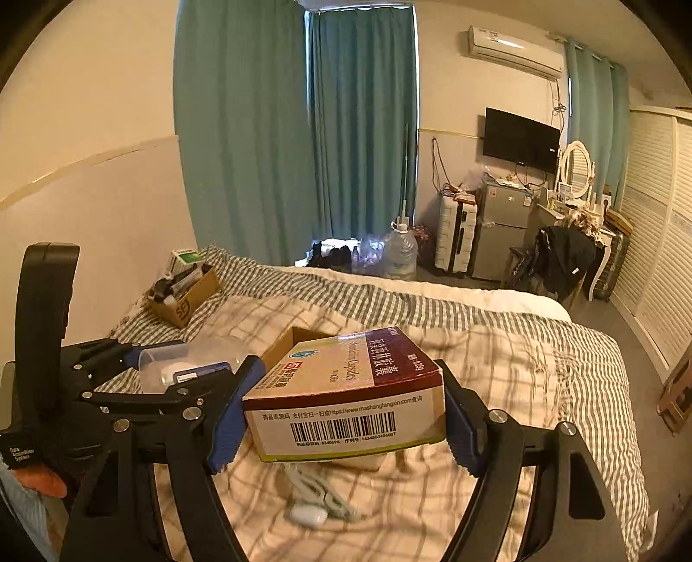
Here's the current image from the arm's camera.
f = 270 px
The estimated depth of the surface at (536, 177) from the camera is 176.3cm.
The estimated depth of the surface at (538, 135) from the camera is 153.6cm.
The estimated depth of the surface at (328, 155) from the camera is 223.3cm.
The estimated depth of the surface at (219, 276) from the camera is 82.7cm.
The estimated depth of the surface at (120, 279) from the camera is 62.9cm.
